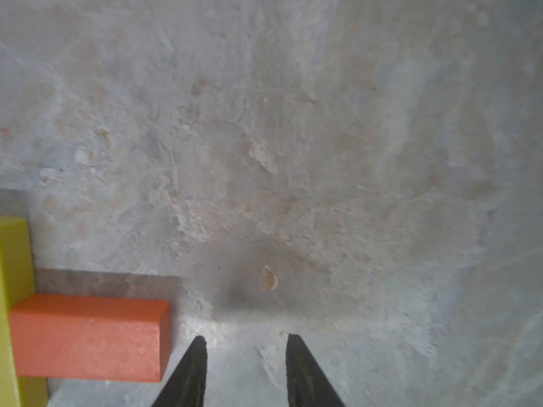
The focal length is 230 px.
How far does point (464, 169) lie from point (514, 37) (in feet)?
0.161

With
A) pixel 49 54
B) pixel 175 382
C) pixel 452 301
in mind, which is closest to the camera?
pixel 175 382

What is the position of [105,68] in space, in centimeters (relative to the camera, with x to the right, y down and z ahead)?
(-6.6, -5.0, 8.6)

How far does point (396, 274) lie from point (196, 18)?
0.134 metres

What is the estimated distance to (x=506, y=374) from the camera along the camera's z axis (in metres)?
0.128

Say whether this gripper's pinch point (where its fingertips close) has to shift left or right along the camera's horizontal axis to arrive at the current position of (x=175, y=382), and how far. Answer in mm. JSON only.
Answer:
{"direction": "left", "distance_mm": 19}

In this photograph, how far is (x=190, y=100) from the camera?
0.092 metres

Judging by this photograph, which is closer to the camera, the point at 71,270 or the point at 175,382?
the point at 175,382

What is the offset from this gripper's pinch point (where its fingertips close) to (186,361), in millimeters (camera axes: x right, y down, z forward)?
(-19, -6, -20)

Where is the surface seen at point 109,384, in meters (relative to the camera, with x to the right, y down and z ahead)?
(-0.083, 0.086, 0.104)

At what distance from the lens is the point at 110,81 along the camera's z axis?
0.087 m

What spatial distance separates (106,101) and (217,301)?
9.3cm

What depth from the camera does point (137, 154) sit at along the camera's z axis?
0.092 meters

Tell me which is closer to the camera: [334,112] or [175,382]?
[175,382]

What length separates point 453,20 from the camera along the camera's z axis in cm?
10.2

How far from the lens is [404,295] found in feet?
0.378

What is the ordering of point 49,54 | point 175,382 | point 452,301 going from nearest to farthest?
point 175,382 < point 49,54 < point 452,301

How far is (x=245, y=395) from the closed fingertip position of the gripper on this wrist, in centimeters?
4.2

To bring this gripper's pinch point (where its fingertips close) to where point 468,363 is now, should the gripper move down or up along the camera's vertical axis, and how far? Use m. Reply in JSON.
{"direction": "down", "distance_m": 0.021}

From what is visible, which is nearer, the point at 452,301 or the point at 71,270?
the point at 71,270

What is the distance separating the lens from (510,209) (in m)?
0.116

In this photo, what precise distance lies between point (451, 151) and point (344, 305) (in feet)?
0.258

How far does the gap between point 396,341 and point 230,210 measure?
102 mm

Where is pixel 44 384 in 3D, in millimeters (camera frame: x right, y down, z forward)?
(-113, 84, 96)

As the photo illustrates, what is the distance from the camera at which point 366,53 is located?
99mm

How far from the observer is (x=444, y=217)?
0.112m
